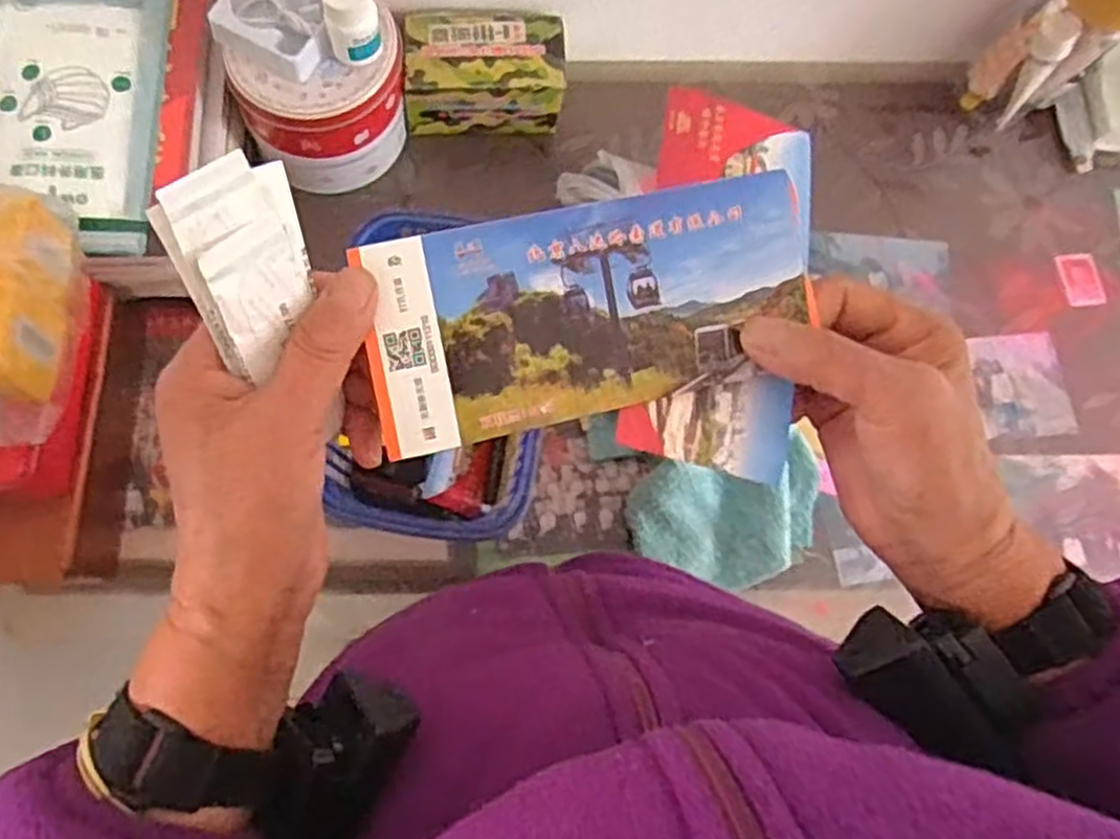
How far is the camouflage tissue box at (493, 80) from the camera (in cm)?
71.4
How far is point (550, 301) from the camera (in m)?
0.306
